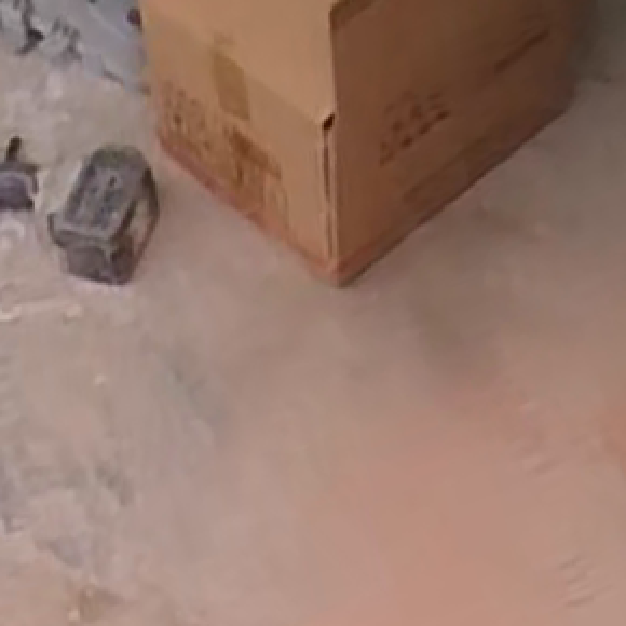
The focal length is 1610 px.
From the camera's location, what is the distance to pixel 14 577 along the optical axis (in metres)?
1.360

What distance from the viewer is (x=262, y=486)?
138.7cm

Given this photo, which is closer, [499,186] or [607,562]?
[607,562]

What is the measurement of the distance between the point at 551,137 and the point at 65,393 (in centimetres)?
54.6

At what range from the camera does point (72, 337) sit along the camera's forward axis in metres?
1.495

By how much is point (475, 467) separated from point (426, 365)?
0.371ft

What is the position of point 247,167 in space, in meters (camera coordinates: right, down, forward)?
(-0.062, -0.136, 1.494)

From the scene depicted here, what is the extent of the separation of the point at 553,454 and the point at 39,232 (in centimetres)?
52.4

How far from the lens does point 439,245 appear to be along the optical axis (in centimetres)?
154.3

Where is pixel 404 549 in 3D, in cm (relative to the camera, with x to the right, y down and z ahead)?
(7.6, 19.5, 135.2)

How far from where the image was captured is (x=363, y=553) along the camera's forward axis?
135.3 cm

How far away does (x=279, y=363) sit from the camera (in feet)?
4.758

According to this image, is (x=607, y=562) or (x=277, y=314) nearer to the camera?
(x=607, y=562)

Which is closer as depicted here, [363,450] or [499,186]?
[363,450]

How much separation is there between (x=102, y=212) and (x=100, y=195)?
0.017 m

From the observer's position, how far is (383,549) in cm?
135.5

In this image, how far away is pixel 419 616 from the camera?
1.328m

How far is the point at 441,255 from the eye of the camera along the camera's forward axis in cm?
153.6

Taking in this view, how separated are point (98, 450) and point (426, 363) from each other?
0.992 ft

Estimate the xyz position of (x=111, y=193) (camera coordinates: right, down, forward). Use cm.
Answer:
(-18.6, -11.1, 147.7)

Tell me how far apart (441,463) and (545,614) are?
0.157m
